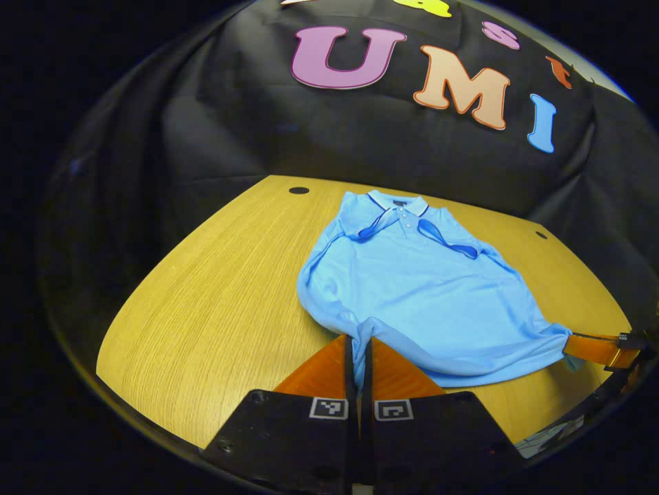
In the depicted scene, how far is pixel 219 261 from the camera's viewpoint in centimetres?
29.4

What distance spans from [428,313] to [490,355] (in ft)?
0.32

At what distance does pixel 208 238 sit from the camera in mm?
340

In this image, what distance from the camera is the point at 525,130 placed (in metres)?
0.40

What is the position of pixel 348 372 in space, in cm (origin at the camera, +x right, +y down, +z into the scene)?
(0.7, 7.3, 9.7)

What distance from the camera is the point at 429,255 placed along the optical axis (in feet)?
1.11

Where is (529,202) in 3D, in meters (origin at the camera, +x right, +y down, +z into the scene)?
(0.743, -0.206, 0.556)

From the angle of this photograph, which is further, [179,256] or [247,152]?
[247,152]

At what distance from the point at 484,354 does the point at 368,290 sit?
16.8 centimetres

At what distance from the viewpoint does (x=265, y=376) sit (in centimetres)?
16.1

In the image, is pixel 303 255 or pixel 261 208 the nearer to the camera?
pixel 303 255

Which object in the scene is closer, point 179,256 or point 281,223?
point 179,256

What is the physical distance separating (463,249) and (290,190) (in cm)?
43.9

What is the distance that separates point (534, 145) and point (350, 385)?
0.89 metres

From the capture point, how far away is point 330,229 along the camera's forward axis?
0.37 m

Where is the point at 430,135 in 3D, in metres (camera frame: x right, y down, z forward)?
(0.277, -0.375, 0.509)

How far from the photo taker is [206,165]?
0.60 m

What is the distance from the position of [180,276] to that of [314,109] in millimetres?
580

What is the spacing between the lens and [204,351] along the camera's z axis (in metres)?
0.17

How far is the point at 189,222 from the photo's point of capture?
2.289 feet

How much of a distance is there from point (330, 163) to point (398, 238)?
1.249 ft

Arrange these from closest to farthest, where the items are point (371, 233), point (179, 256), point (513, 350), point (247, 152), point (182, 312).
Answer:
1. point (513, 350)
2. point (182, 312)
3. point (179, 256)
4. point (371, 233)
5. point (247, 152)

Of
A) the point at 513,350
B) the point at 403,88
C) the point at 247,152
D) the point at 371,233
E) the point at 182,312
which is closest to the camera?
the point at 513,350
